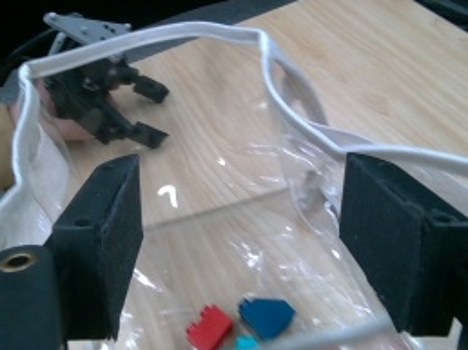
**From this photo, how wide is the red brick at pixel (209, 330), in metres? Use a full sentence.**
The span of the red brick at pixel (209, 330) from edge to edge is 0.033 m.

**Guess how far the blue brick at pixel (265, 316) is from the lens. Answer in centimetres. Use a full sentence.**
The depth of the blue brick at pixel (265, 316) is 28.7 cm.

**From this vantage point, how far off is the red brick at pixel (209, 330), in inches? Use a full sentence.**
The camera is separated from the red brick at pixel (209, 330) by 11.5 in.

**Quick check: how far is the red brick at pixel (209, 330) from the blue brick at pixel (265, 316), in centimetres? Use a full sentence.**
A string stretched from the red brick at pixel (209, 330) to the blue brick at pixel (265, 316) would measure 4.3 cm.

